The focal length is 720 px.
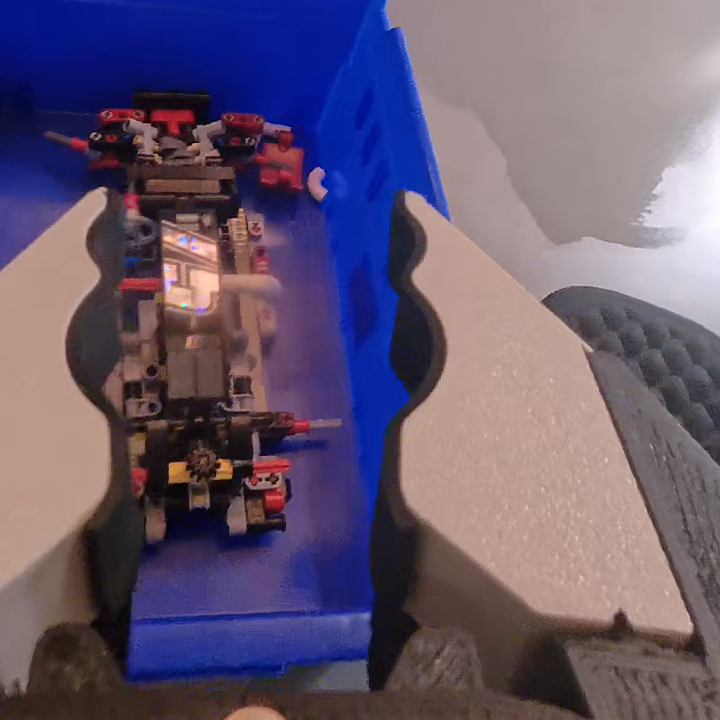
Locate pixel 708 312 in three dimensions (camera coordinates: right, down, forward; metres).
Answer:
(0.194, -0.034, 0.446)

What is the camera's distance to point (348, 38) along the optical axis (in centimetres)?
36.0

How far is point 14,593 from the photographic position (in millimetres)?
64

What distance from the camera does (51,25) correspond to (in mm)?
316

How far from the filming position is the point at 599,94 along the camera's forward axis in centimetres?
50.2

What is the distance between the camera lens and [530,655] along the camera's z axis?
7.0 centimetres

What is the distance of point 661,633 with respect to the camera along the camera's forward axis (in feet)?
0.230

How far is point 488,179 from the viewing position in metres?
0.441

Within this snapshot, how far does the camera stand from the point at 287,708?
0.057 m

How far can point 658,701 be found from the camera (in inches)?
2.58

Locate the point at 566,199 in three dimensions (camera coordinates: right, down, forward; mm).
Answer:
(122, -104, 453)
